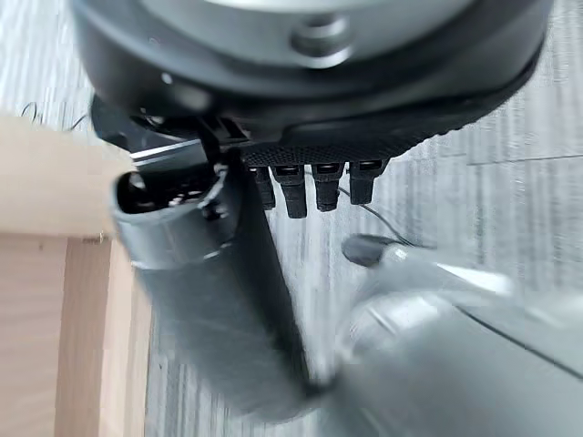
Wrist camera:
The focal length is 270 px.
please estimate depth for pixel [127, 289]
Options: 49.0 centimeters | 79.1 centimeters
79.1 centimeters
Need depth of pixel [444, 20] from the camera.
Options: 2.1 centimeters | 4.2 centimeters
4.2 centimeters
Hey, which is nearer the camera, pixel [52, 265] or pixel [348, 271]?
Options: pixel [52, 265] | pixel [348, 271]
pixel [348, 271]
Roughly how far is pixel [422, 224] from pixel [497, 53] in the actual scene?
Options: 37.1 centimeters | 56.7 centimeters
56.7 centimeters
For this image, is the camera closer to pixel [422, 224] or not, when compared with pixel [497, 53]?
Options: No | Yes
No
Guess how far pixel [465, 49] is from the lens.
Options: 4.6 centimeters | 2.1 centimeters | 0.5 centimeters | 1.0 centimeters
4.6 centimeters
